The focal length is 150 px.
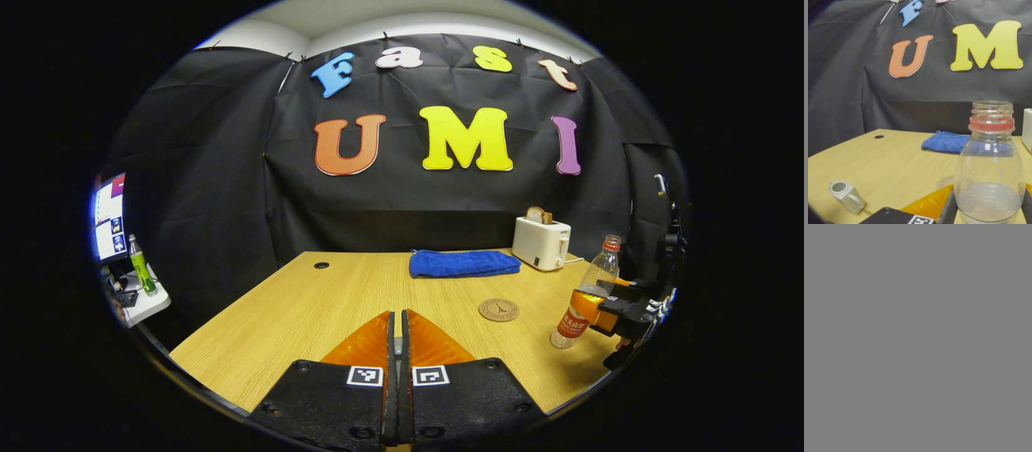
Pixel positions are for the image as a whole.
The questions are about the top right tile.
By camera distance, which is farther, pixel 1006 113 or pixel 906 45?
pixel 906 45

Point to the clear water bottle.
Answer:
(990, 171)

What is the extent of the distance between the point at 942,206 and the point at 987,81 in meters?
0.623

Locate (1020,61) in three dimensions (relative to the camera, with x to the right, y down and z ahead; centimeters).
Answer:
(40.9, -27.1, 48.9)

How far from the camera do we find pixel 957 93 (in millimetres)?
673

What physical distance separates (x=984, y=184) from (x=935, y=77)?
715 mm

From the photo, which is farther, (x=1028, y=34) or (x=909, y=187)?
(x=1028, y=34)

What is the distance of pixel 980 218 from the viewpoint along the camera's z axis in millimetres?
79

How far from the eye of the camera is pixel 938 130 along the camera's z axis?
2.504ft

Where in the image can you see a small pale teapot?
(845, 196)

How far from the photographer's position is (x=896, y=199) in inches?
10.14

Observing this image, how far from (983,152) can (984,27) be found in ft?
2.510

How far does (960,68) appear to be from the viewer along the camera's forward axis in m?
0.664

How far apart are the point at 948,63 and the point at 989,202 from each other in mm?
724

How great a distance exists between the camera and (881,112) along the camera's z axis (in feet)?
3.370

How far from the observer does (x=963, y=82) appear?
25.86 inches

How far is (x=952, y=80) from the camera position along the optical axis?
68.8cm

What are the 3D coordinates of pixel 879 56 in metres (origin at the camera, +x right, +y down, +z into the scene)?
(-0.376, -0.479, 1.051)

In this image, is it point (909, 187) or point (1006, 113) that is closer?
point (1006, 113)
